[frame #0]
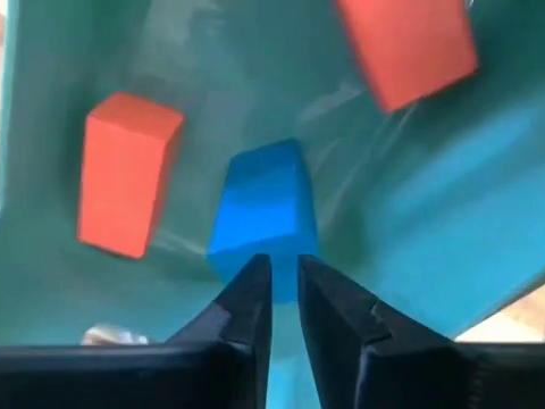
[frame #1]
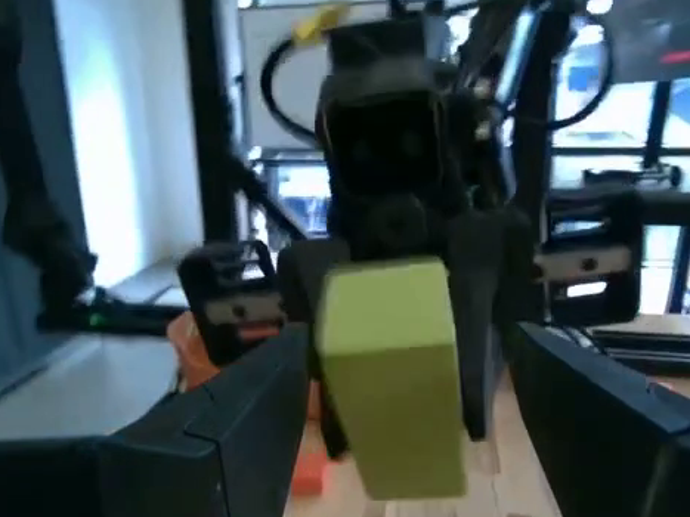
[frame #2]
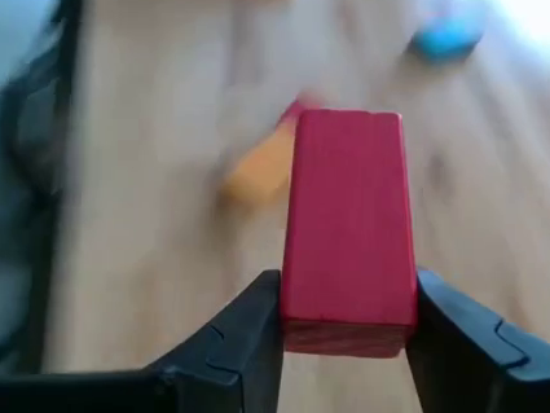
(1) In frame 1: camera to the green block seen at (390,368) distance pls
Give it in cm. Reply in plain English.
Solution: Relative to the camera, the green block seen at (390,368) sits at a depth of 10.4 cm.
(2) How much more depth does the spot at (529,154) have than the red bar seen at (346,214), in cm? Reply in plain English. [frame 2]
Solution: Seen from the camera, the spot at (529,154) lies further off than the red bar seen at (346,214) by about 22.8 cm.
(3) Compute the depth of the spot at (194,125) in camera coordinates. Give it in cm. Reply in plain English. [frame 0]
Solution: By my estimate, the spot at (194,125) is 15.9 cm from the camera.
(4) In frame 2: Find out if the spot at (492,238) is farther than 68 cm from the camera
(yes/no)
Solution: No.
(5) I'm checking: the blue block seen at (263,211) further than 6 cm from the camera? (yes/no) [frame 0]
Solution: Yes.
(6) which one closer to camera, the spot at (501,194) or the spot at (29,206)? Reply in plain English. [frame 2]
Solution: The spot at (501,194) and the spot at (29,206) differ in depth, and the closer of them is the spot at (29,206).
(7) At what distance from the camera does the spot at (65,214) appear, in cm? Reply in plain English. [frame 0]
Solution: The spot at (65,214) sits 15.0 cm from the camera.
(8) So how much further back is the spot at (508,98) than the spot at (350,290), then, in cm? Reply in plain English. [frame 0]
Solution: The spot at (508,98) is farther from the camera than the spot at (350,290) by 3.4 cm.
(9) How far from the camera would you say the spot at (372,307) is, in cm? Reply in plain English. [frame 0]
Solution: Relative to the camera, the spot at (372,307) sits at a depth of 7.2 cm.
